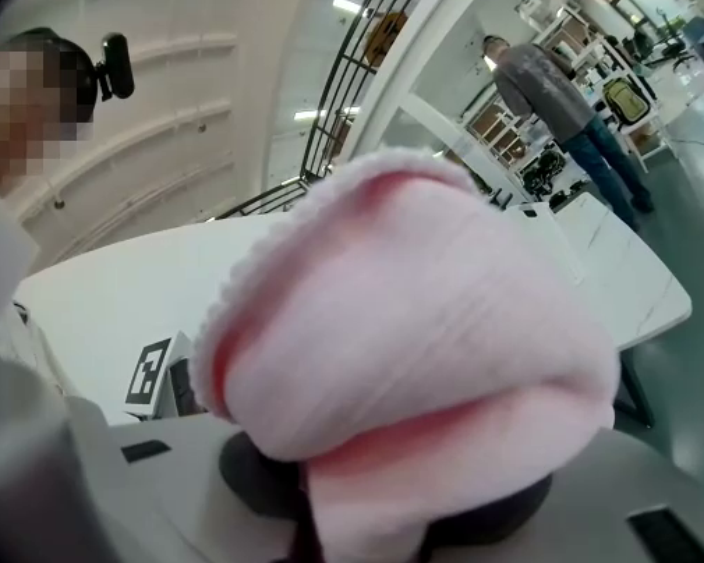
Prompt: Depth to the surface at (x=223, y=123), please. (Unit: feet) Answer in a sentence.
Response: It's about 13.8 feet away.

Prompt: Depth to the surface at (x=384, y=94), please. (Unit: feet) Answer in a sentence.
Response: It's about 7.3 feet away.

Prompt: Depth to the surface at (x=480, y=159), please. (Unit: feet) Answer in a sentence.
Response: It's about 6.7 feet away.

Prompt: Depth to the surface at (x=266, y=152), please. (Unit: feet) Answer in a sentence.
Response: It's about 14.8 feet away.

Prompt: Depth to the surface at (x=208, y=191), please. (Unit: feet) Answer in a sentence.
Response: It's about 17.3 feet away.

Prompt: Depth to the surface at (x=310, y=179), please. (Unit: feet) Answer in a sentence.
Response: It's about 14.6 feet away.

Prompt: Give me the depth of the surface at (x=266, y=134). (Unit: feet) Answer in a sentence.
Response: I'd estimate 13.3 feet.

